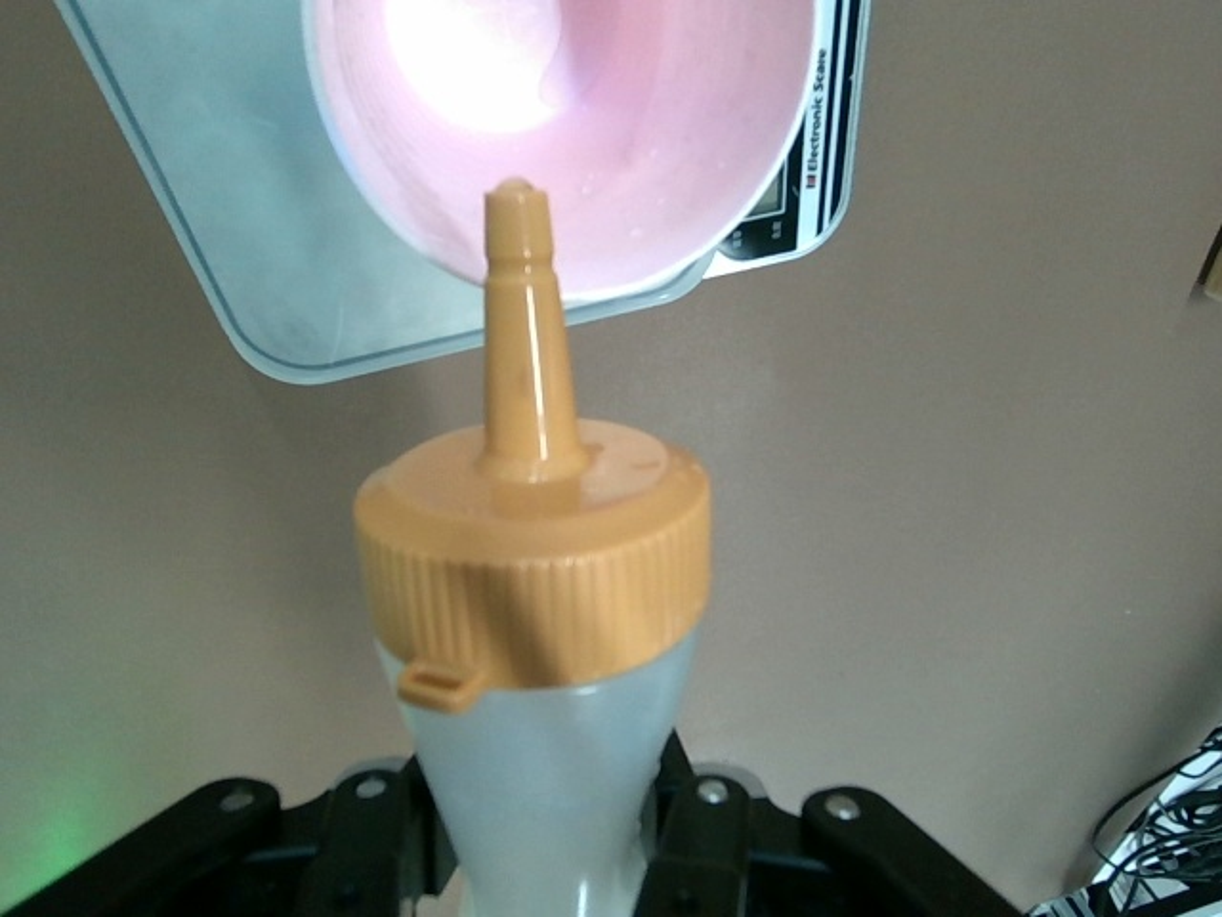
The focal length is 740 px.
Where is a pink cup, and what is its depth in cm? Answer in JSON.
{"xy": [652, 113], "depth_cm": 15.9}
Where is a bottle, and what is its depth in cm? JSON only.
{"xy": [531, 543], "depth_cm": 8.9}
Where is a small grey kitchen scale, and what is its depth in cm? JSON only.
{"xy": [319, 297], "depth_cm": 20.5}
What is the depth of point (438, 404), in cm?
27.9
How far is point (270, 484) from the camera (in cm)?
28.1
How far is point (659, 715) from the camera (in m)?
0.108
